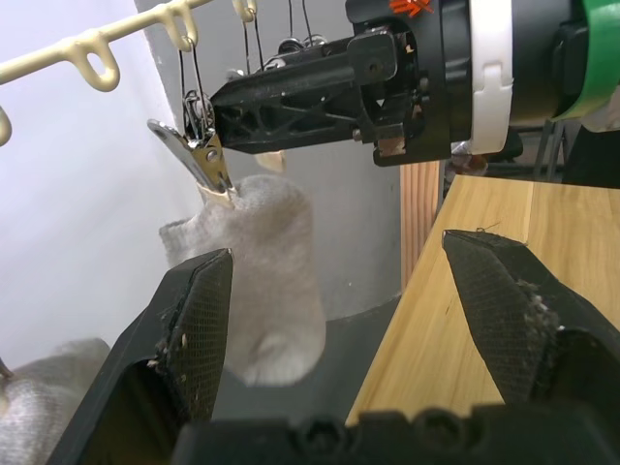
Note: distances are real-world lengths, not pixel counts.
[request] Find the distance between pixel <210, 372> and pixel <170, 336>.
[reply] 2.0 centimeters
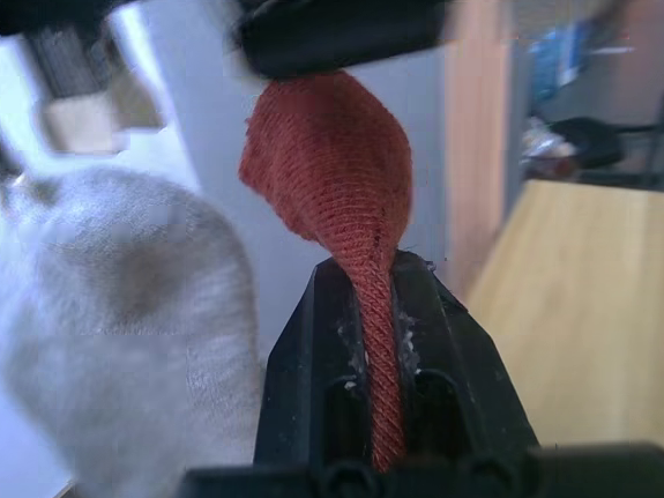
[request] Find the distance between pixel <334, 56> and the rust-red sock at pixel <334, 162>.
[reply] 1.8 centimeters
